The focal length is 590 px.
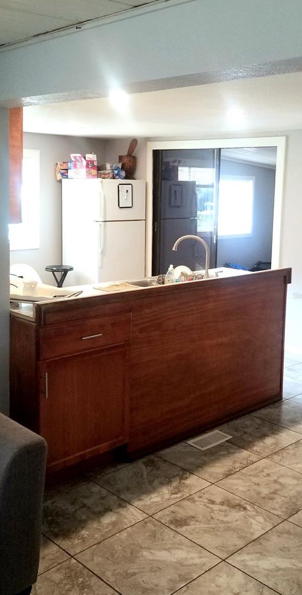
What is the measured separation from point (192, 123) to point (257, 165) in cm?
196

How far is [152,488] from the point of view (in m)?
3.07

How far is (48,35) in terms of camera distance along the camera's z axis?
7.83 feet

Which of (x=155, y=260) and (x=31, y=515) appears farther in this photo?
(x=155, y=260)

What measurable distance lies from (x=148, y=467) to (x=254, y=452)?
67cm

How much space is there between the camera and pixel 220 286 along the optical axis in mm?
3760

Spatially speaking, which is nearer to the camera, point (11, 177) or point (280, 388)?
point (11, 177)

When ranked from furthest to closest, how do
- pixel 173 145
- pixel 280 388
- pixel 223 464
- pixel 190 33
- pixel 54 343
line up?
pixel 173 145, pixel 280 388, pixel 223 464, pixel 54 343, pixel 190 33

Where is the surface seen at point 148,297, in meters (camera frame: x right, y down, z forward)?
(-0.01, 0.00, 3.28)

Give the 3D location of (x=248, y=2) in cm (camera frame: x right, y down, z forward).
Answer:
(29, -87, 175)

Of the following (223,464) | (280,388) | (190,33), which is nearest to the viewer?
(190,33)

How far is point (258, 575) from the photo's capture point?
93.7 inches

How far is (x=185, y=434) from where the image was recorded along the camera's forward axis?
145 inches

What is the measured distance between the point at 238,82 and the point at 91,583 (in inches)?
99.2

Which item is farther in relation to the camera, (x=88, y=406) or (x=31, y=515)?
(x=88, y=406)

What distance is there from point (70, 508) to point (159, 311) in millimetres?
1151

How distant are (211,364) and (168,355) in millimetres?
443

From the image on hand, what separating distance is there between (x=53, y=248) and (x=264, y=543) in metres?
4.66

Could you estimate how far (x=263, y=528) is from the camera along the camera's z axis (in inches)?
107

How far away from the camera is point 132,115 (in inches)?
183

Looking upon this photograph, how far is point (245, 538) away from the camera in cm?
264

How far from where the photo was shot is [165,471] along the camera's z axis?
326cm

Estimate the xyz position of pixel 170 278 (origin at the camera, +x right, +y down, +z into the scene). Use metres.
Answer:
(0.13, -0.12, 3.86)
